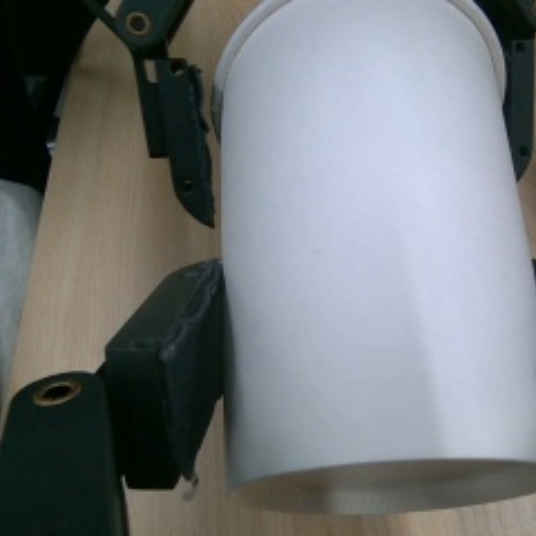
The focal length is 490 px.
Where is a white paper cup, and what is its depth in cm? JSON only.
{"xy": [394, 414], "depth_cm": 6.5}
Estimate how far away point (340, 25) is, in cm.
8.7
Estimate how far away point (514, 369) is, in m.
0.07
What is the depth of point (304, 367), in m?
0.07
